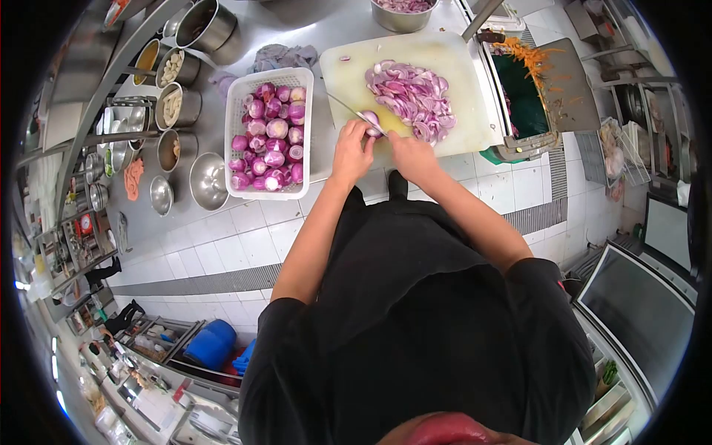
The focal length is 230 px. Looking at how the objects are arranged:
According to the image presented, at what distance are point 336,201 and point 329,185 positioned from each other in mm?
36

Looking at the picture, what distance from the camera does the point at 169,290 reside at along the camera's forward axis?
2.14 m

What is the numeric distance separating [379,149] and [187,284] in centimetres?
258.1

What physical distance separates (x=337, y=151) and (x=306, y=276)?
26.1 cm

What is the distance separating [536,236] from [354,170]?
1.80m

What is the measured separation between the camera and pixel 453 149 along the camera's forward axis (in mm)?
520

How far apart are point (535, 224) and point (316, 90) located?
1.88m

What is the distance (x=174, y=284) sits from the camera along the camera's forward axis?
2.02 meters

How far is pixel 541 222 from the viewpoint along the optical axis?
1462mm

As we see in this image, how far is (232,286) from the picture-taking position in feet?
6.06

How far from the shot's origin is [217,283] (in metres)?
1.88

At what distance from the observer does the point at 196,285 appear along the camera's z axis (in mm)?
1946

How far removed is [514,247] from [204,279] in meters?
2.51

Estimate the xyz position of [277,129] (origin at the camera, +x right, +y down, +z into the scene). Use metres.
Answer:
(-0.199, -0.228, 0.495)

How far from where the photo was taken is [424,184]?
41.9 centimetres

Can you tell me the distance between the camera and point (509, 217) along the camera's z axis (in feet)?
4.85

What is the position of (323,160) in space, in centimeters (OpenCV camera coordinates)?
(-9.4, -16.3, 58.0)

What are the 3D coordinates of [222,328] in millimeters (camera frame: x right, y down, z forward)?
(-1424, 1098, 1866)
